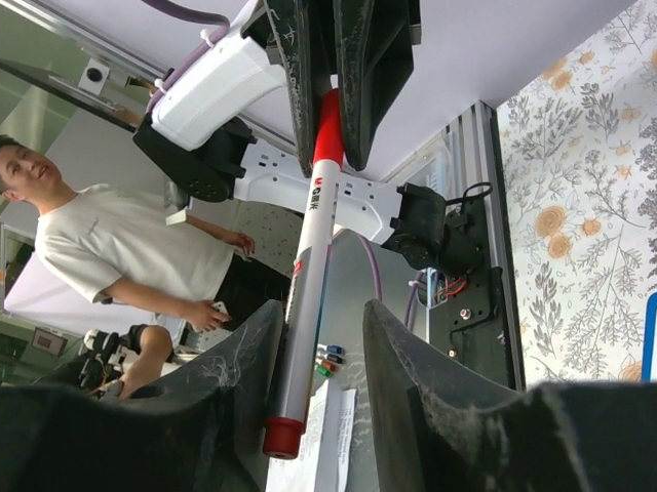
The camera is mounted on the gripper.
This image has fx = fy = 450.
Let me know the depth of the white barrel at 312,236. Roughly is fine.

0.14 m from the camera.

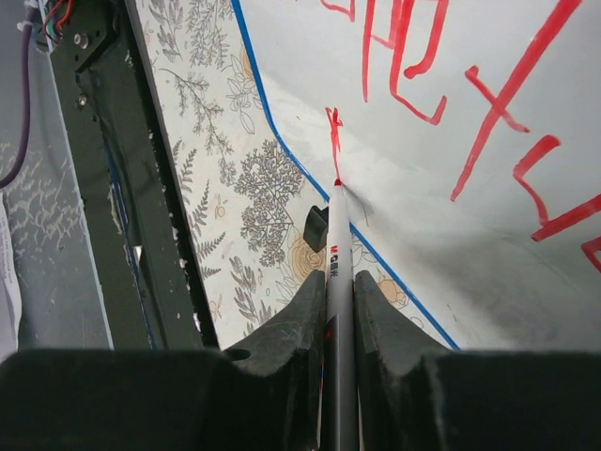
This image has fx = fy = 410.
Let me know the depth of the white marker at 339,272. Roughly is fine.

0.14 m from the camera.

